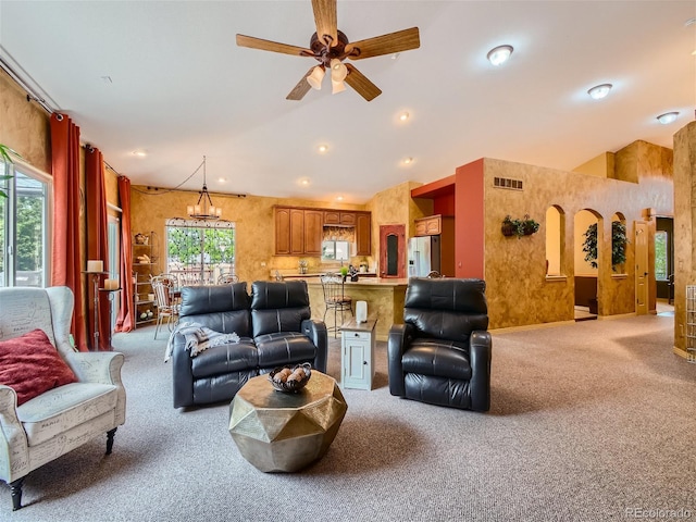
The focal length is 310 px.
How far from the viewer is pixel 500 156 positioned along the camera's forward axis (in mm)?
6914

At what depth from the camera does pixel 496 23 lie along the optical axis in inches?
141

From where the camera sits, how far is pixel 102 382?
2168mm

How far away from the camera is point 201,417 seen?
8.71ft

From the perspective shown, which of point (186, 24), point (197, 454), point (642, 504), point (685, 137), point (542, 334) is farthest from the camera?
point (542, 334)

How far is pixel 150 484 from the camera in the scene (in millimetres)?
1846

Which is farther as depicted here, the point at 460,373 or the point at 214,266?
the point at 214,266

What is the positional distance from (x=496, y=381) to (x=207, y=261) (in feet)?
21.3

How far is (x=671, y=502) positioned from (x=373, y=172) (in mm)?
6458

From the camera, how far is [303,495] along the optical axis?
1744 mm

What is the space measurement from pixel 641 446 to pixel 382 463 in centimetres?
185

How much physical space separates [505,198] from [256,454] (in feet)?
18.3

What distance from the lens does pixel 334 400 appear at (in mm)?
2023

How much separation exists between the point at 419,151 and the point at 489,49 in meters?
2.47

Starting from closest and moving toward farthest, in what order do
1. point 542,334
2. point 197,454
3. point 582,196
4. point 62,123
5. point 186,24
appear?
point 197,454 → point 186,24 → point 62,123 → point 542,334 → point 582,196

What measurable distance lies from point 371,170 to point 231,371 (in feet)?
17.6

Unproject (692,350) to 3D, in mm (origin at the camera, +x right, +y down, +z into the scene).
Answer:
(4407, 1149, 4023)

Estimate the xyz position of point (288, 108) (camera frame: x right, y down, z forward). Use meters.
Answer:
(-0.84, -2.16, 4.45)

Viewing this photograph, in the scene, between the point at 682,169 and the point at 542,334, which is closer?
the point at 682,169

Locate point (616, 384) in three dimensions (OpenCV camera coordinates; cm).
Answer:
(281, 130, 330)

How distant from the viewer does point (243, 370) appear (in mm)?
2904

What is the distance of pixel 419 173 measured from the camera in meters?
7.29

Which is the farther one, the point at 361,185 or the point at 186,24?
the point at 361,185
